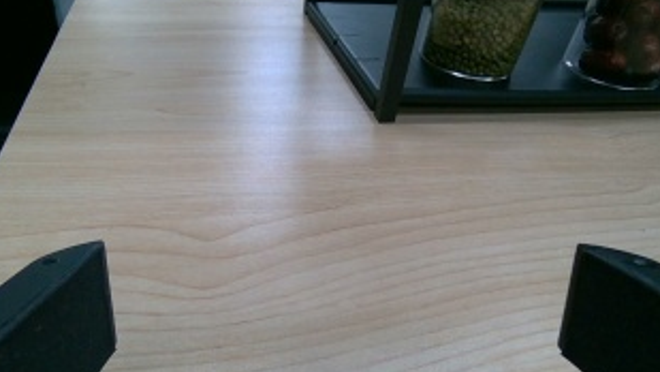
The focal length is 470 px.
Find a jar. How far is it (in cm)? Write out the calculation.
Location: (485, 5)
Edge pixels: (432, 6), (529, 30)
Size in the image = √((529 − 432)² + (30 − 6)²) = 100 px
Real size ≈ 6.2 cm
Depth = focal length × real size ÷ size in the image = 470 × 6.2 ÷ 100 = 29.1 cm
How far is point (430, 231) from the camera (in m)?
0.20
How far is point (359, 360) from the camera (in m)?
0.15
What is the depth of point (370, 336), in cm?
15.3
